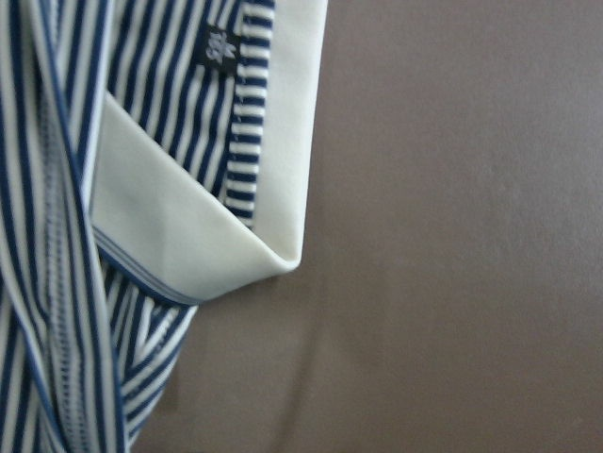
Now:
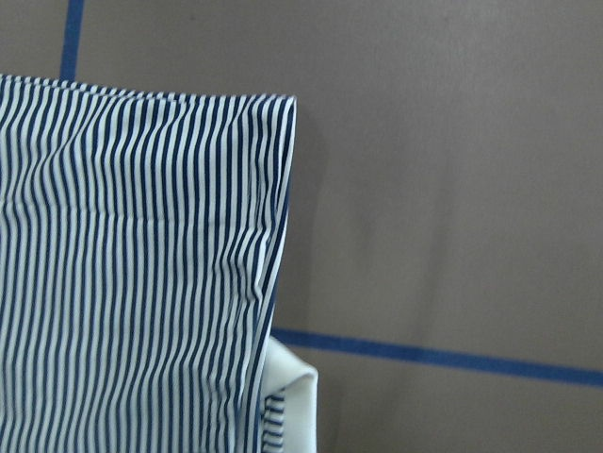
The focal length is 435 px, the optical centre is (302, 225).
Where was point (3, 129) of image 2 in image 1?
out of view
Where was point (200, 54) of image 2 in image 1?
out of view
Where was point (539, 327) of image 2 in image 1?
out of view
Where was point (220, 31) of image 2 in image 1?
out of view
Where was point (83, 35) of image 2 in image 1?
out of view
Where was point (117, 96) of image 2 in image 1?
out of view
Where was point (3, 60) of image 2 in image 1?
out of view
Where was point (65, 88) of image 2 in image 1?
out of view
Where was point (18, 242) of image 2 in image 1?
out of view
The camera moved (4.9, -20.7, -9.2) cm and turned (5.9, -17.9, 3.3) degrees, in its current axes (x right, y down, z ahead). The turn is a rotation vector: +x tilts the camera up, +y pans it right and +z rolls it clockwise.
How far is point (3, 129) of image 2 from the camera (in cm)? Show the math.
In image 1: out of view, so can't triangulate
Depth ~ 25.8 cm
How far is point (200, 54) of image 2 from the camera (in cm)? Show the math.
In image 1: out of view, so can't triangulate
Depth ~ 26.3 cm
